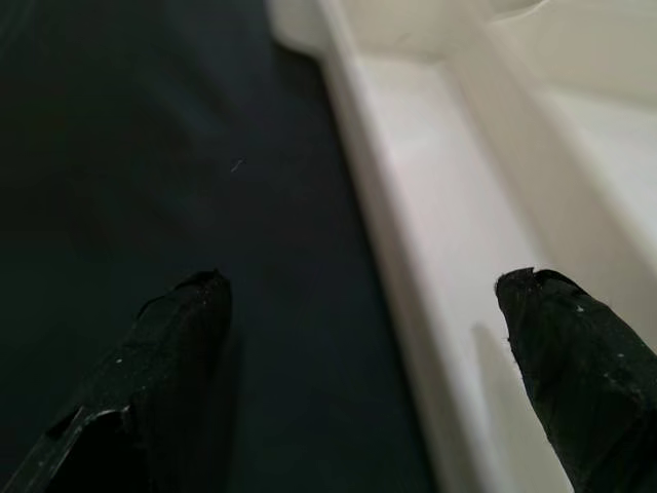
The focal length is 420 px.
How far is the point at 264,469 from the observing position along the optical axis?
0.102 meters

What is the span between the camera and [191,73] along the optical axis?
177 millimetres

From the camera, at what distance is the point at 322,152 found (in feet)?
0.565

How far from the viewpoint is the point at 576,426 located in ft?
0.236

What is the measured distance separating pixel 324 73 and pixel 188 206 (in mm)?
101

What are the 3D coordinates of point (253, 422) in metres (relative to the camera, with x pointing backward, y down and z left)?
(-0.108, 0.047, 0.020)

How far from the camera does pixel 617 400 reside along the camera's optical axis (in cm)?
6.3

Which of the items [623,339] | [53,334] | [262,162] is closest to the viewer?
[623,339]

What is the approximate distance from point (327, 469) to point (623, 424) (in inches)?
2.74

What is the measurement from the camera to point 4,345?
10.8 cm

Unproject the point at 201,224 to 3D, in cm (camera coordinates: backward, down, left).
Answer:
(-13.6, -0.6, 4.2)

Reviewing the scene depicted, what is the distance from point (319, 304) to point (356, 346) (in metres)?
0.017

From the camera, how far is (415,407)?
0.384ft

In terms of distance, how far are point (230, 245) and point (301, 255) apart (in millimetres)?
24

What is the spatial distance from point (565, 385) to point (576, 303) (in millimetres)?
15

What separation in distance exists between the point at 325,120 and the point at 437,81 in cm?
8.2

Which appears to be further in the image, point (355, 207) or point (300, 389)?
point (355, 207)

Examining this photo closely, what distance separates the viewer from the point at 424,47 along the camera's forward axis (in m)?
0.226

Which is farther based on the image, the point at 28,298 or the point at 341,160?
the point at 341,160

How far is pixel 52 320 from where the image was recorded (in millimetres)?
112

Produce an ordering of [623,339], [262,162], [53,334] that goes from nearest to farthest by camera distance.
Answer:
1. [623,339]
2. [53,334]
3. [262,162]

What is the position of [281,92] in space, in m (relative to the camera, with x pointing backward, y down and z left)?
(-0.184, -0.067, 0.022)

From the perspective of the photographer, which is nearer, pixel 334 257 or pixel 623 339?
pixel 623 339
